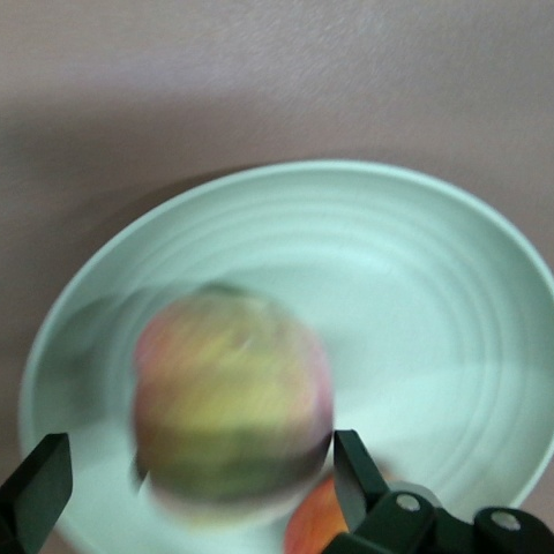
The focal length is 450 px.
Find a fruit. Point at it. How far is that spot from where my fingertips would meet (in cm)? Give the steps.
Where the fingertips would meet: pixel (203, 441), depth ≈ 16.4 cm
Fruit: pixel (233, 404), depth ≈ 13.8 cm
Forward = object depth - fingertip depth = 13.8 - 16.4 = -2.6 cm
Right of the fingertips ≈ 1.1 cm
Down from the fingertips ≈ -2.1 cm
Straight-line distance = √(forward² + right² + down²) = √((-2.6)² + 1.1² + (-2.1)²) = 3.5 cm
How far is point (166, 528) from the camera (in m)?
0.22
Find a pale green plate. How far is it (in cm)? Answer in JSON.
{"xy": [435, 308], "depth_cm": 19.3}
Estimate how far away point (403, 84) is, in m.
0.16
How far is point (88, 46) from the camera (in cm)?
15.2
